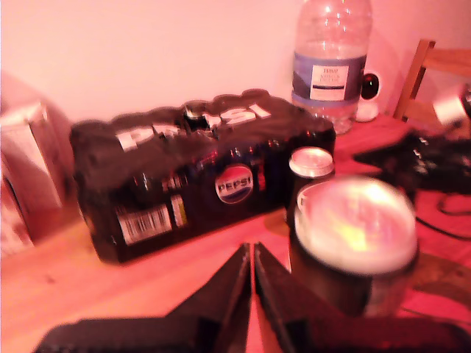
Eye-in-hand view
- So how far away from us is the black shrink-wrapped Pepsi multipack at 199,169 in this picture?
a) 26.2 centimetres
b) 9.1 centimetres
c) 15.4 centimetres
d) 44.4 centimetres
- d
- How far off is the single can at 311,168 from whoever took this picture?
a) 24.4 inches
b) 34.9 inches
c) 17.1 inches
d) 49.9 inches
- c
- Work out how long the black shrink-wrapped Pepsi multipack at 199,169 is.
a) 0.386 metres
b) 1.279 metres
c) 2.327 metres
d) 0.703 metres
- a
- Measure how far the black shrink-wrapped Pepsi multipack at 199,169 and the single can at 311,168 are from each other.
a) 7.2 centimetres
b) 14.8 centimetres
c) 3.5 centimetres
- b
